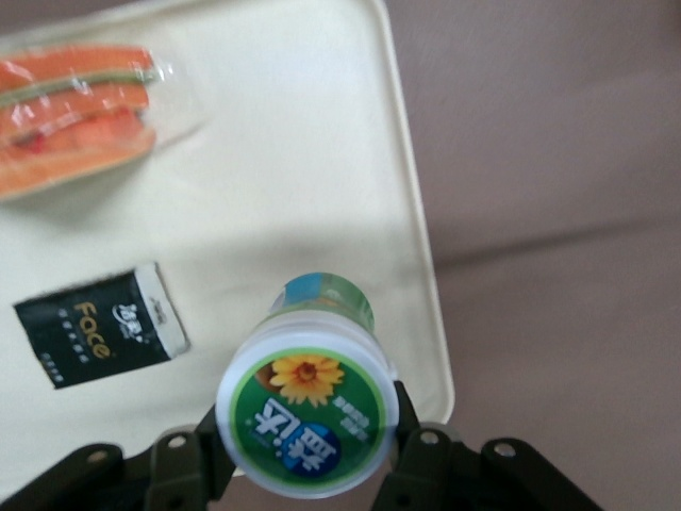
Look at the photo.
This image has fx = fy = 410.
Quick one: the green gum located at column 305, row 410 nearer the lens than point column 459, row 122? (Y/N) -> Y
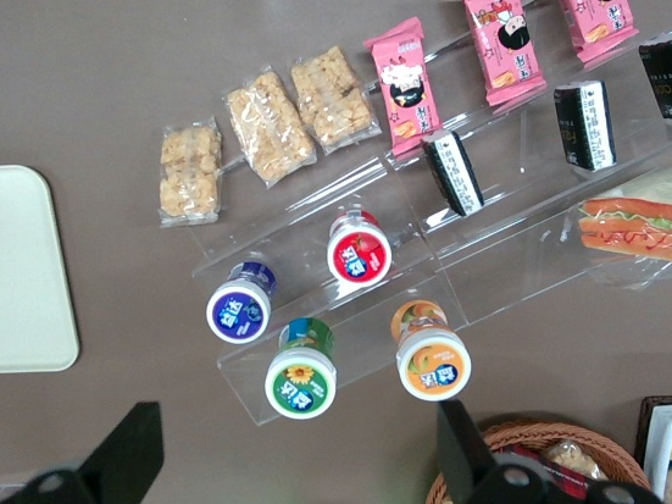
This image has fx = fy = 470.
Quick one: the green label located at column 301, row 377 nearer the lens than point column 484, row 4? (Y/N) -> Y
